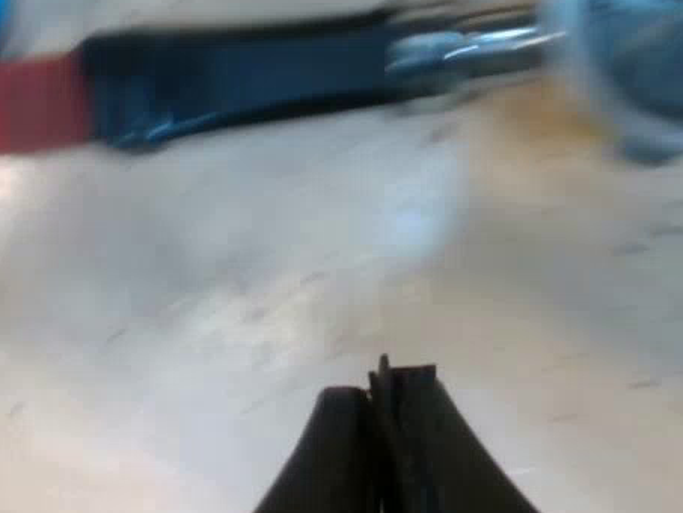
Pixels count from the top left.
Distance from pixel (193, 11) to pixel (569, 257), in centimeters? Number only. Answer: 10.7
what is distance of pixel (552, 393) to the camera
Measure in centimeters. Number only. Answer: 21.9
How far is pixel (211, 132) from where the picture was taken, in centimeters? Number only. Answer: 21.9
